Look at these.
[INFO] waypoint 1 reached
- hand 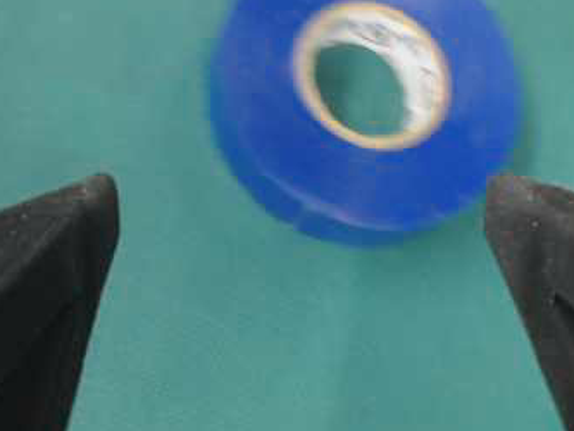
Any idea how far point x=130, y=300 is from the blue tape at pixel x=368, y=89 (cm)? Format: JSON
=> {"value_cm": 8.2}
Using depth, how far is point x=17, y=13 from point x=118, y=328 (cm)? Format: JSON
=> {"value_cm": 8.0}
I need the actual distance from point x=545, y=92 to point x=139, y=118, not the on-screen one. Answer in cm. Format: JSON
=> {"value_cm": 10.8}
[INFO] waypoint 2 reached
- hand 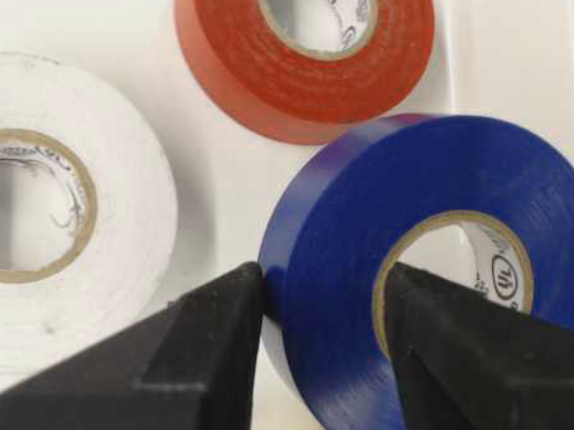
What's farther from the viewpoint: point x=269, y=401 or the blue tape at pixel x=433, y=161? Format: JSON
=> {"value": "point x=269, y=401"}
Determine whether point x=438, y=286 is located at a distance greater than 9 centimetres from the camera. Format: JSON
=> {"value": true}
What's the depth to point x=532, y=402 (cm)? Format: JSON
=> {"value_cm": 8.4}
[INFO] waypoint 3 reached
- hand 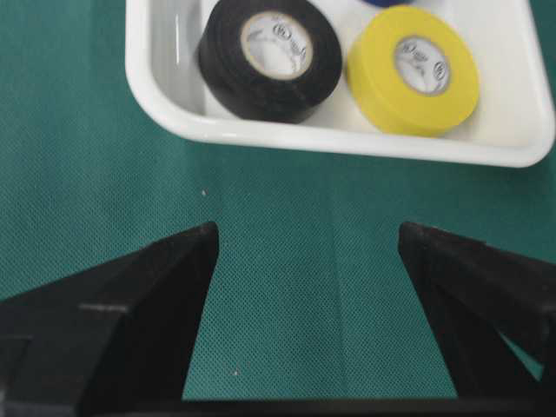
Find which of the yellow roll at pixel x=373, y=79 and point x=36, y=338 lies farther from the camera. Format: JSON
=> {"value": "yellow roll at pixel x=373, y=79"}
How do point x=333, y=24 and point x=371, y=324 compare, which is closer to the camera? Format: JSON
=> {"value": "point x=371, y=324"}
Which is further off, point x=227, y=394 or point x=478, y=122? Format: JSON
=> {"value": "point x=478, y=122"}
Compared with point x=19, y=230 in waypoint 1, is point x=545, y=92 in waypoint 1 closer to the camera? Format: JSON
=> {"value": false}
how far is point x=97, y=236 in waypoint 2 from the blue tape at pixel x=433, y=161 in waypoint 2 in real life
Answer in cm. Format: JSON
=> {"value_cm": 8.9}
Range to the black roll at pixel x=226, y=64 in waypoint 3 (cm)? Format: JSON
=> {"value_cm": 26.5}
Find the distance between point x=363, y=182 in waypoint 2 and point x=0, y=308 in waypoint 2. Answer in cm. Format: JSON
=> {"value_cm": 9.4}
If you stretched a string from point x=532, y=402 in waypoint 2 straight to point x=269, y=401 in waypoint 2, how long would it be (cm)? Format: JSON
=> {"value_cm": 14.6}
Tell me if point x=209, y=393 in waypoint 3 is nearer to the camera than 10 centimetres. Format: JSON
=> {"value": false}
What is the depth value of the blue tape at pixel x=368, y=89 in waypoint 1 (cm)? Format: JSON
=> {"value_cm": 28.4}
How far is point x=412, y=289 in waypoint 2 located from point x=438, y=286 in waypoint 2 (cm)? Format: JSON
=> {"value_cm": 0.6}
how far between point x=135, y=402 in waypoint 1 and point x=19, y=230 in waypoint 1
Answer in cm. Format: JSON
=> {"value_cm": 13.4}
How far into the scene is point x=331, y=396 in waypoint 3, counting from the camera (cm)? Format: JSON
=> {"value_cm": 25.6}
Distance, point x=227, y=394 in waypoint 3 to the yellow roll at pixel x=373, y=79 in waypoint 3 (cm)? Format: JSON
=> {"value_cm": 17.2}
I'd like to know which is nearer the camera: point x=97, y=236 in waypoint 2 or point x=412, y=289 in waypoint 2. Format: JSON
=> {"value": "point x=412, y=289 in waypoint 2"}
